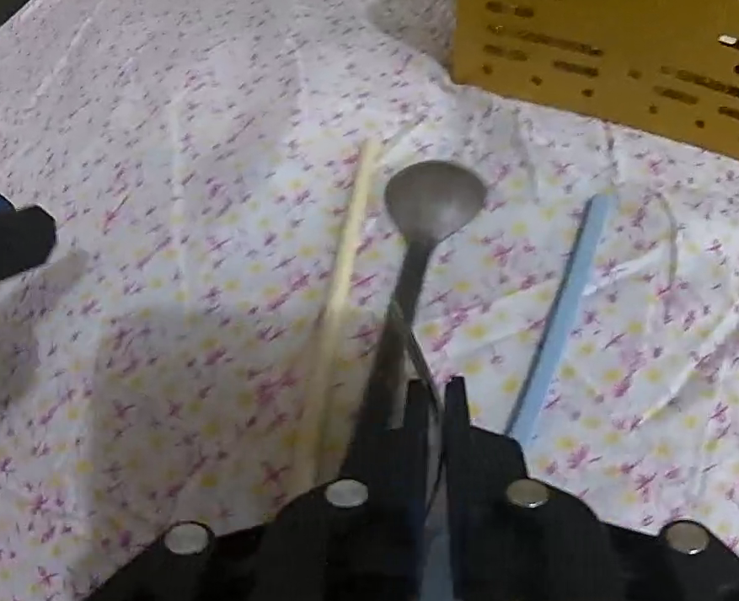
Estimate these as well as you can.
[INFO] nearer of pixel [40, 539] and pixel [349, 223]: Pixel [40, 539]
[INFO] spoon in frame: YES
[INFO] d(pixel [346, 244], pixel [131, 412]): 9.1cm
[INFO] sensor-to-chopstick located at [342, 285] distance: 16.7cm
